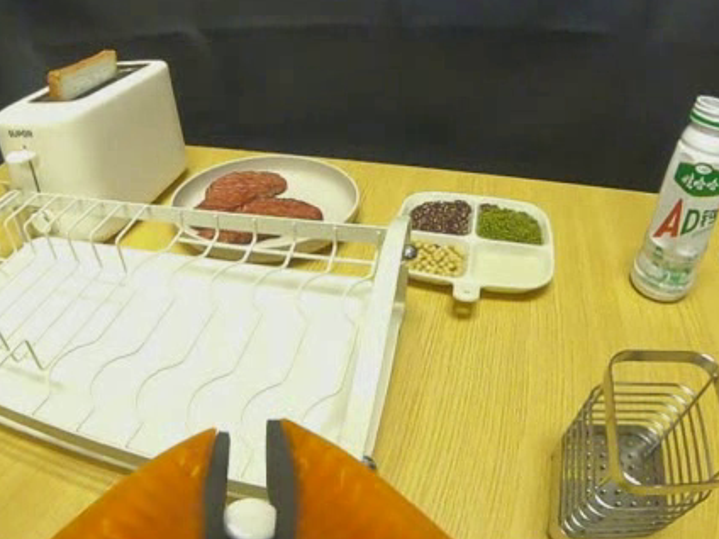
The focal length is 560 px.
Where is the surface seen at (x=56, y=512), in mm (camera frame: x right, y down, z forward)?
(-174, 179, 274)

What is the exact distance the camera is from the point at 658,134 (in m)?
0.700

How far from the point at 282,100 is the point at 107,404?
0.584 metres

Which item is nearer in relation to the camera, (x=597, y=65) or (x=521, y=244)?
(x=521, y=244)

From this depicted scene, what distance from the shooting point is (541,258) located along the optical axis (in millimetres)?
506

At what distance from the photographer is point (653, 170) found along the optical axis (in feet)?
2.406

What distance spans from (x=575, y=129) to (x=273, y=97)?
443mm

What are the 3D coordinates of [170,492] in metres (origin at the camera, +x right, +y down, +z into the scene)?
(-0.038, 0.056, 0.106)

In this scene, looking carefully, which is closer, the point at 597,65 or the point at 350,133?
the point at 597,65

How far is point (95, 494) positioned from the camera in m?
0.291

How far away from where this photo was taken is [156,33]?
72.5 cm

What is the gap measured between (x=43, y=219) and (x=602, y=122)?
0.720m

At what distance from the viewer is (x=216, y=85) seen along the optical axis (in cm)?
77.0

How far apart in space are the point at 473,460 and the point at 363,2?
64.1 centimetres

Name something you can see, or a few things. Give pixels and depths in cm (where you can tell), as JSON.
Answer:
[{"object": "white toaster", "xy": [90, 133], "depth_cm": 45.7}, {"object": "metal wire basket", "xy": [646, 446]}, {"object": "small bottle", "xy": [685, 200], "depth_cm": 40.1}, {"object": "white wire dish rack", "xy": [129, 327]}]

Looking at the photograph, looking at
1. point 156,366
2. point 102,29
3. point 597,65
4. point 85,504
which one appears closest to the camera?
point 85,504

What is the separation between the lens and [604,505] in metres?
0.238

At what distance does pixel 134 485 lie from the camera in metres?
0.107
